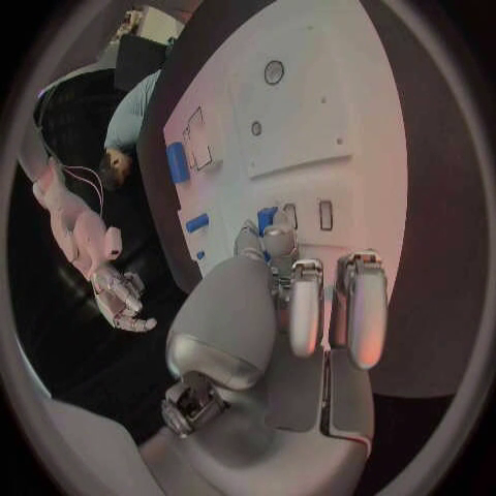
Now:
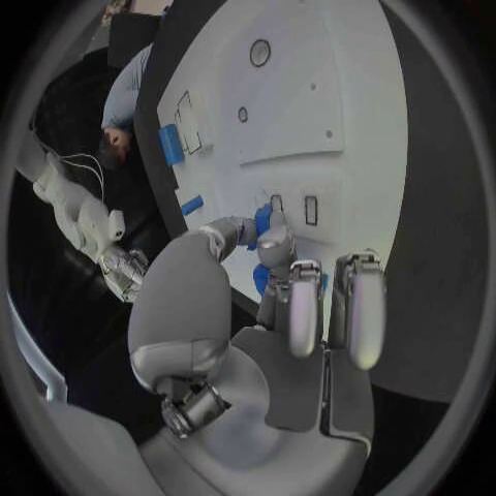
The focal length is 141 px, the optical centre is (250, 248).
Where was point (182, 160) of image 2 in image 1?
[188, 179]
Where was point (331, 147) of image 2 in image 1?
[341, 152]
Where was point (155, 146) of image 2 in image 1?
[158, 166]
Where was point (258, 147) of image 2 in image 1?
[271, 158]
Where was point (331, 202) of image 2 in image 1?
[343, 205]
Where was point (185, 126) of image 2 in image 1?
[194, 142]
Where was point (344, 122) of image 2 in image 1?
[351, 130]
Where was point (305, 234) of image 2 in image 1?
[320, 239]
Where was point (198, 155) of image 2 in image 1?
[205, 172]
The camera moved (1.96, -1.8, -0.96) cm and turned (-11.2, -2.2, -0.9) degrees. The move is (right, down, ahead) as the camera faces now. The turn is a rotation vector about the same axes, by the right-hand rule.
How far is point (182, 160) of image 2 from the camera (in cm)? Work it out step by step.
In image 1: (188, 179)
Lens distortion: too large to triangulate
Depth by eye ≈ 21.4 cm
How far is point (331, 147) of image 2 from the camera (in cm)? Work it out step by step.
In image 1: (341, 152)
Lens distortion: too large to triangulate
Depth by eye ≈ 8.6 cm
